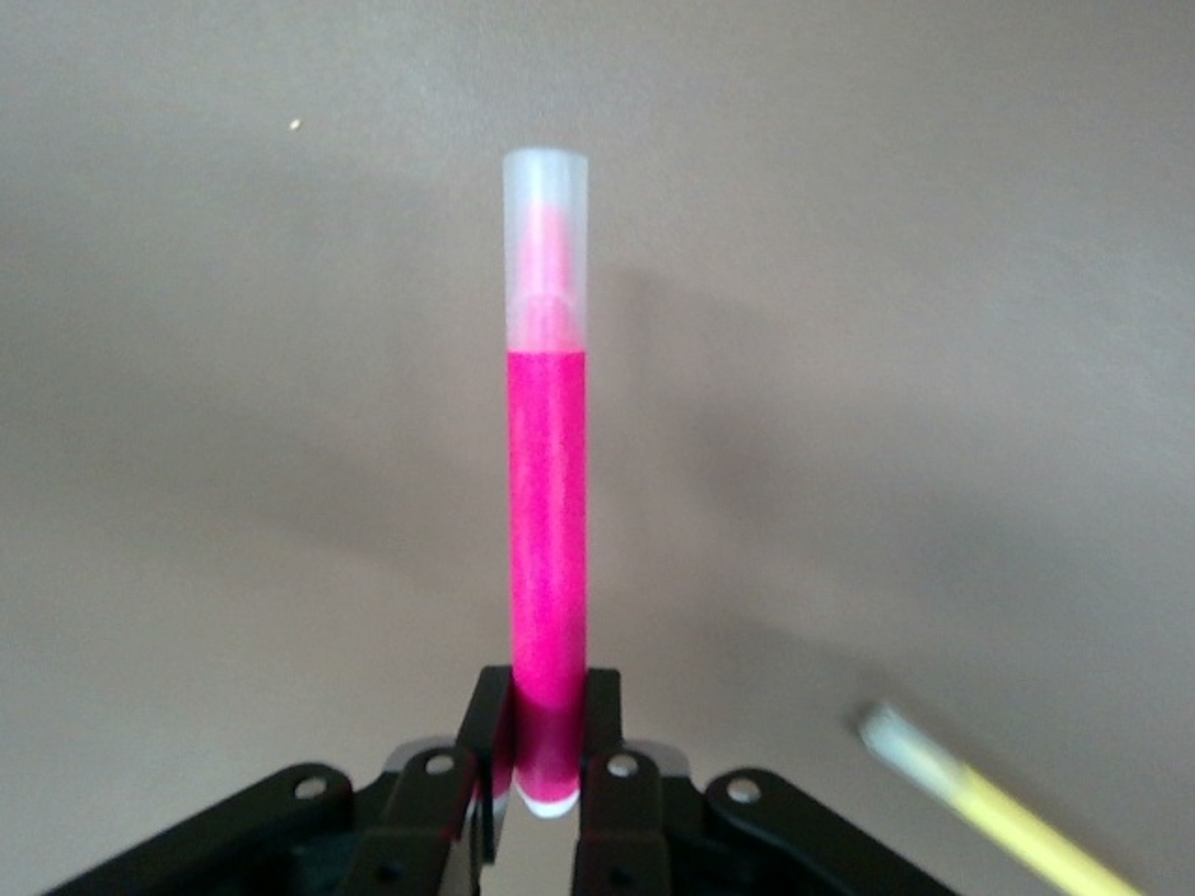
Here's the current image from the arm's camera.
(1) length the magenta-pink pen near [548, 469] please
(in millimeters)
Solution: About 128 millimeters
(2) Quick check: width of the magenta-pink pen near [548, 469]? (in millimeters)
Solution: About 15 millimeters
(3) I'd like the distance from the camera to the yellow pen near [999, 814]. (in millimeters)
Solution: About 261 millimeters
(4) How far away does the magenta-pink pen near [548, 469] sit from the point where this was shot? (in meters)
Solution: About 0.134 meters
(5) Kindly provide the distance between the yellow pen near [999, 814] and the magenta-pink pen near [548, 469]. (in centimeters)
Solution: About 23.9 centimeters
